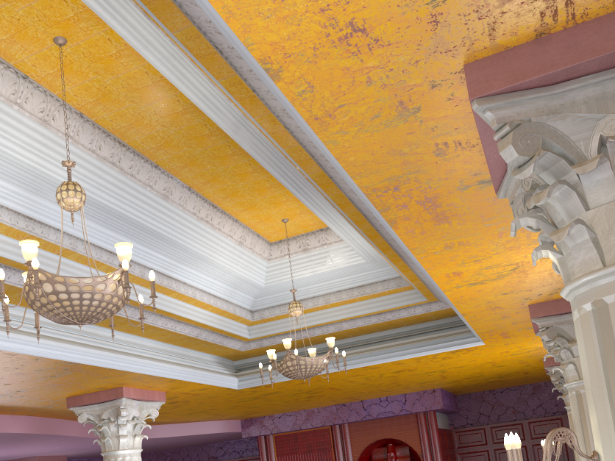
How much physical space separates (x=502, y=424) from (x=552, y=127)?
13.7 metres

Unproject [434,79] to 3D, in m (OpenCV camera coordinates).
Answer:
(0.51, -0.59, 2.82)

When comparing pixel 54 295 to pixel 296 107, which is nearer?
pixel 296 107

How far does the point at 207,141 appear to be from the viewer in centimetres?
635

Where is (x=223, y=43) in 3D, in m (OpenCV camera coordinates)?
(-0.42, -0.89, 3.39)

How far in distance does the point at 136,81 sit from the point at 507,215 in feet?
10.1

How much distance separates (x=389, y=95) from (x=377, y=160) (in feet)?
1.84

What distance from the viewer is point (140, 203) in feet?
21.5

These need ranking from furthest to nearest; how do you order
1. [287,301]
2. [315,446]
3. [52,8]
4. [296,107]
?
[315,446] > [287,301] > [52,8] > [296,107]

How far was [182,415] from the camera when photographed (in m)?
12.8

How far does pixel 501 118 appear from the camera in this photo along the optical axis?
270 centimetres

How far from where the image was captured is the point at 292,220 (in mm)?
8372

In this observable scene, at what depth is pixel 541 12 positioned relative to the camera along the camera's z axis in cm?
254

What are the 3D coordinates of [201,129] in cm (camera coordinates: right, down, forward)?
(-97, -89, 616)

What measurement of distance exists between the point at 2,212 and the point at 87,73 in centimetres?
138

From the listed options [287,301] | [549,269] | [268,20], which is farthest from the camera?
[287,301]

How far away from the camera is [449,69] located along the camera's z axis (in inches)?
109

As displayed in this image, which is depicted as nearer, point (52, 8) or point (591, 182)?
point (591, 182)

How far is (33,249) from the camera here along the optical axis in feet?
12.7

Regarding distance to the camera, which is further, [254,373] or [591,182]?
[254,373]

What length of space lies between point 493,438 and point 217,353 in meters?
8.37

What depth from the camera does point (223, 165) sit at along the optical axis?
681 cm

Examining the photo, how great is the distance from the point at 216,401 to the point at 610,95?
971 cm
